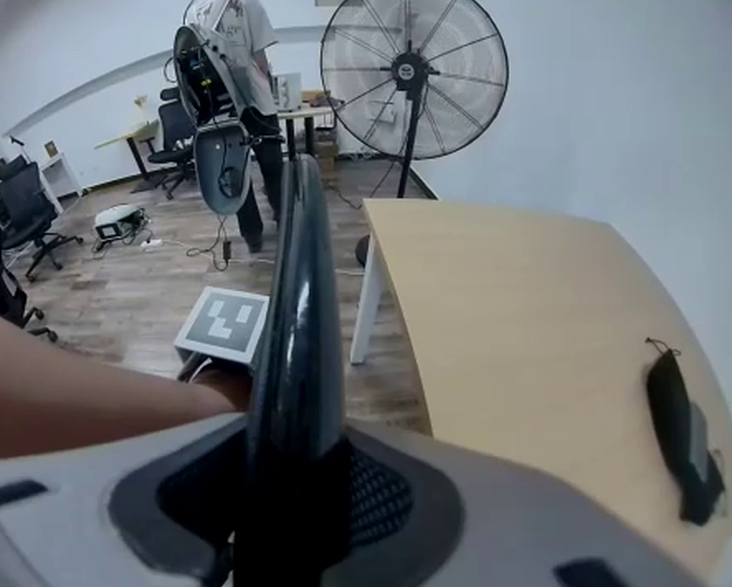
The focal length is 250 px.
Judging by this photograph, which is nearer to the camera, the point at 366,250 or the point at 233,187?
the point at 233,187

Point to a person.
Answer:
[227, 33]

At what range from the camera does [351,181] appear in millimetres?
2540

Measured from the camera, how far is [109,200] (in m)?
1.99

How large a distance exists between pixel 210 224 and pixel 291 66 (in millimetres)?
2012

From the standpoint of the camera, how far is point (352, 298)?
56.76 inches

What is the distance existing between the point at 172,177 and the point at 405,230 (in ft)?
10.76

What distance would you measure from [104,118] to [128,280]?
2.67m

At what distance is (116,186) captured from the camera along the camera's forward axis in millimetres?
2275

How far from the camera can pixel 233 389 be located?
176 mm

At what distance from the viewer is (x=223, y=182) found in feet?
3.40

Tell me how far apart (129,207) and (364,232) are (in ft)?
7.17

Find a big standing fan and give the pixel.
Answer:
(413, 65)

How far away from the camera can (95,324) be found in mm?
962

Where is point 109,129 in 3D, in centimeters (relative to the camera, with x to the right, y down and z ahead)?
(-307.7, -223.1, 173.7)

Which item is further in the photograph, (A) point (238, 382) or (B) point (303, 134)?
(B) point (303, 134)

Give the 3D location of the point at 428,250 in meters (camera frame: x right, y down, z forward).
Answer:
(0.131, -0.087, 0.526)

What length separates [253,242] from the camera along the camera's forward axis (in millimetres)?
1540

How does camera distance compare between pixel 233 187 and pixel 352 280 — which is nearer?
pixel 233 187
